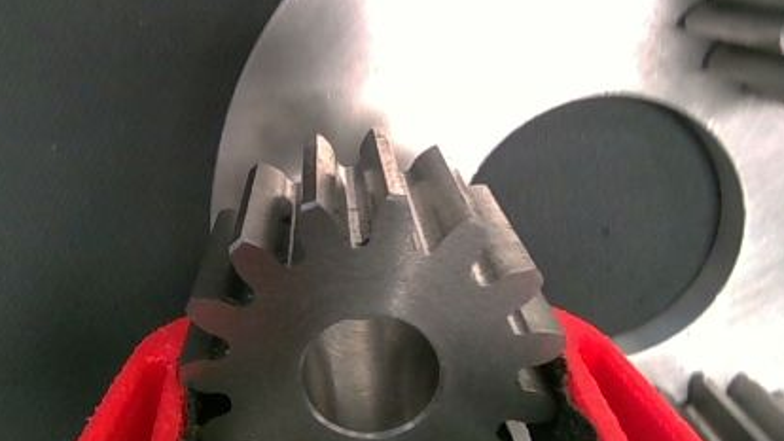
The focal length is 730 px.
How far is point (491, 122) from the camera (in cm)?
12.3
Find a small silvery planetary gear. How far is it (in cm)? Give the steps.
Location: (372, 271)
Edge pixels: (187, 310), (560, 349)
Span in the image = √((560 − 187)² + (349 − 310)²) = 375 px
True span ≈ 4.0 cm
Distance = focal length × true span ÷ span in the image = 730 × 4.0 ÷ 375 = 7.8 cm
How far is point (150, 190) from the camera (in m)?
0.13
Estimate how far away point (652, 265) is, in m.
0.14
